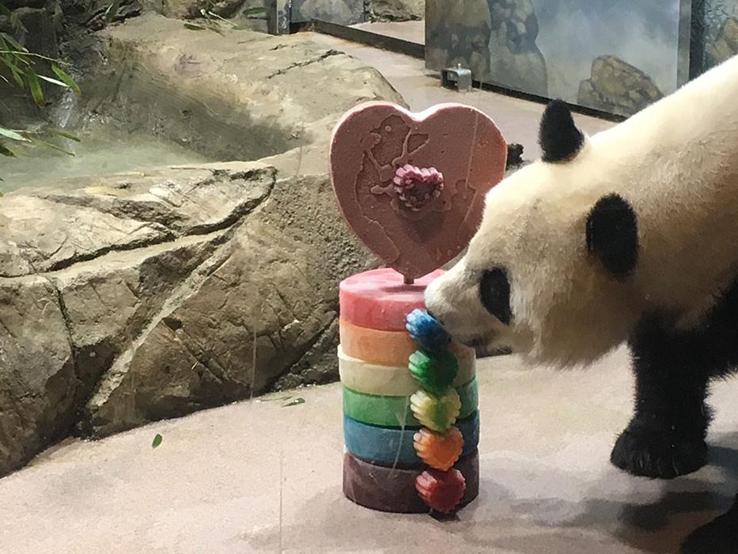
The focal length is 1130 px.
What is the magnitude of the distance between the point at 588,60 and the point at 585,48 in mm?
70

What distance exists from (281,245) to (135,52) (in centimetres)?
203

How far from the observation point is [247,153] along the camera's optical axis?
11.2 ft

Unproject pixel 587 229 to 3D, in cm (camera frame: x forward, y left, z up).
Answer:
(155, -30, 7)

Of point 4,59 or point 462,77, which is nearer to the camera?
point 462,77

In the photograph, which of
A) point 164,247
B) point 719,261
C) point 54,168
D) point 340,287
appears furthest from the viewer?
point 54,168

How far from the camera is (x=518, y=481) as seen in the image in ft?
6.57

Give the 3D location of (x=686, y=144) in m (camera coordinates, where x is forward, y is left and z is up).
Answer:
(1.56, -0.44, 0.18)

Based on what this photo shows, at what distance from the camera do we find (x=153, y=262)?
234cm

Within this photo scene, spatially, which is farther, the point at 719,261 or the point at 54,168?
the point at 54,168

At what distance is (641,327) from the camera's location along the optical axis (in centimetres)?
166

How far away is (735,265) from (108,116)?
3163 millimetres

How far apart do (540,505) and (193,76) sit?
2.41 m

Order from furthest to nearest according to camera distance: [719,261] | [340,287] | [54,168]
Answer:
[54,168] → [340,287] → [719,261]

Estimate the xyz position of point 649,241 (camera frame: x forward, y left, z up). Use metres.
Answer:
(1.54, -0.38, 0.05)

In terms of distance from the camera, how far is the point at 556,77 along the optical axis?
2.50 meters

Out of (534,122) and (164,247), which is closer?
(534,122)

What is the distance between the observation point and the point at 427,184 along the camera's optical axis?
5.94 feet

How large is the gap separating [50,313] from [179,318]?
0.89 feet

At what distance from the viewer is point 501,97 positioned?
2.41 meters

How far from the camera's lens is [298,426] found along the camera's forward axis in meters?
2.30

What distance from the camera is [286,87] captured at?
132 inches

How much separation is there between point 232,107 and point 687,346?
2.16m
